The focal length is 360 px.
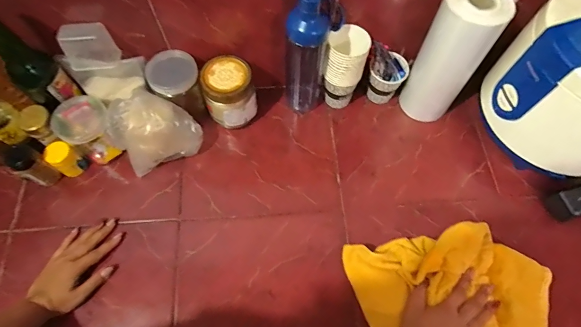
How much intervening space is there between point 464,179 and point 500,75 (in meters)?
0.200

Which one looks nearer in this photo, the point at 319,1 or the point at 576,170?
the point at 319,1

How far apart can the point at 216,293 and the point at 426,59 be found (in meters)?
0.543

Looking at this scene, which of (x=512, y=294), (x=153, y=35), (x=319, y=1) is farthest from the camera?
(x=153, y=35)

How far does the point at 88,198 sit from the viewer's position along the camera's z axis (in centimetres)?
66.7

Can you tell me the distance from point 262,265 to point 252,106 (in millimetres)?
295

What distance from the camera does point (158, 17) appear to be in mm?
610

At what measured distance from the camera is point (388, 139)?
0.729 meters

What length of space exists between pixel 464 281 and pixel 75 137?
68.8cm

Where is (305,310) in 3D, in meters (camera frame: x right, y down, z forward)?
(0.025, 0.239, 0.585)

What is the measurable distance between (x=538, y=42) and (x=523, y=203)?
0.299 m

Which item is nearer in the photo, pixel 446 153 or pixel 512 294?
pixel 512 294

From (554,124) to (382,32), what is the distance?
0.322 metres

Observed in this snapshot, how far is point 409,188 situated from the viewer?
2.225ft

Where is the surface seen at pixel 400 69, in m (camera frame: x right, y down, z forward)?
(0.217, -0.184, 0.706)

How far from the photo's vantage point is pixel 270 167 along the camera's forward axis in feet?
2.302

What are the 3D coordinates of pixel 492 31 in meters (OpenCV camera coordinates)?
(0.303, -0.198, 0.537)

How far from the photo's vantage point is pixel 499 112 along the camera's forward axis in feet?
2.075

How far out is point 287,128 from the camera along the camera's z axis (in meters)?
0.737

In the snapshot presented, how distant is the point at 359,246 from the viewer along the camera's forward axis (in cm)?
60.7

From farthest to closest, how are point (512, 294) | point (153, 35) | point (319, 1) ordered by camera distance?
point (153, 35)
point (512, 294)
point (319, 1)

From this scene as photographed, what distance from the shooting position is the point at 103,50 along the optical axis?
603 mm

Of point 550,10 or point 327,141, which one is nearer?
point 550,10
